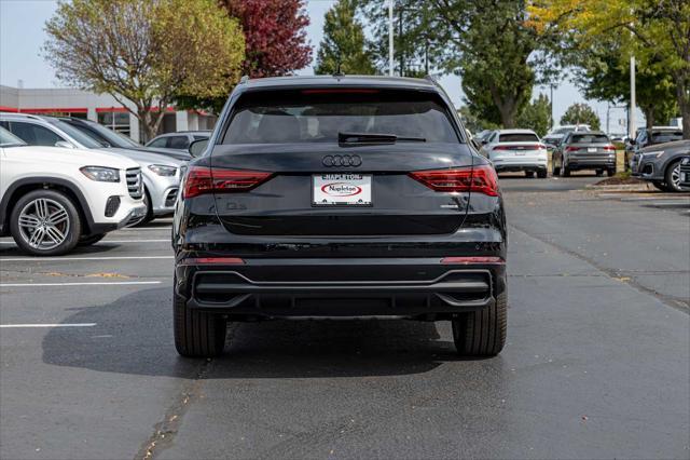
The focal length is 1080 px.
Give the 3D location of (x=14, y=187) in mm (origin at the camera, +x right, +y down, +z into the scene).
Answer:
(-3926, -506, 12883)

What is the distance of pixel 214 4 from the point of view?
4428 centimetres

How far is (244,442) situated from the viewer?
505 centimetres

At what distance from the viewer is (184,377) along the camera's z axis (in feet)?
21.0

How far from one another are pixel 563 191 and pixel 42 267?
706 inches

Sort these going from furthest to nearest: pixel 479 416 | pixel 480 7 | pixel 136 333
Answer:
pixel 480 7, pixel 136 333, pixel 479 416

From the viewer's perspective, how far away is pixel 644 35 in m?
29.7

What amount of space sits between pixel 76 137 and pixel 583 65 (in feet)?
117

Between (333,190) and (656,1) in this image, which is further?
(656,1)

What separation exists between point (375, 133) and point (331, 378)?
57.4 inches

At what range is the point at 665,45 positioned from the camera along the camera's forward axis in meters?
29.2

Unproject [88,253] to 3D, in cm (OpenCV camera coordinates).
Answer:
(-322, 29, 1362)

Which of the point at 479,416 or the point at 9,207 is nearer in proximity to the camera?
the point at 479,416

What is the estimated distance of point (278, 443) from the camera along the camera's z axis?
5.04 m

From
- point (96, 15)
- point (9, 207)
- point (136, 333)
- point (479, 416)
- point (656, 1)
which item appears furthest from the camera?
point (96, 15)

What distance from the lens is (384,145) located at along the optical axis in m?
6.05

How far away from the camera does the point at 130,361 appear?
6883mm

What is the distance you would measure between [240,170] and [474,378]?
5.99 feet

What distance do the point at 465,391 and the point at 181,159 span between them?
12.9 metres

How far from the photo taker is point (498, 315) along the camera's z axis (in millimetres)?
6555

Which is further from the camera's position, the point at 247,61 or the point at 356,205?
the point at 247,61

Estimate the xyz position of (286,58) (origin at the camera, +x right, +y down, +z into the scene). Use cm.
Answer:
(-293, -854, 5416)

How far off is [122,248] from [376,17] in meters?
38.7
